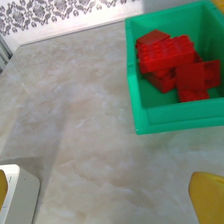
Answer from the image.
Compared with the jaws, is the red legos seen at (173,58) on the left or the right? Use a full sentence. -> Relative to my fingers, the red legos seen at (173,58) is on my right.
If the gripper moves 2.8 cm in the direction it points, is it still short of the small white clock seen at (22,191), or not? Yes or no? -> yes
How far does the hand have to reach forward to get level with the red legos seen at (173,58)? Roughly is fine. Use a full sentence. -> The approach depth from the fingertips to the red legos seen at (173,58) is about 16 cm.
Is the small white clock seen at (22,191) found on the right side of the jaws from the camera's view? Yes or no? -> no
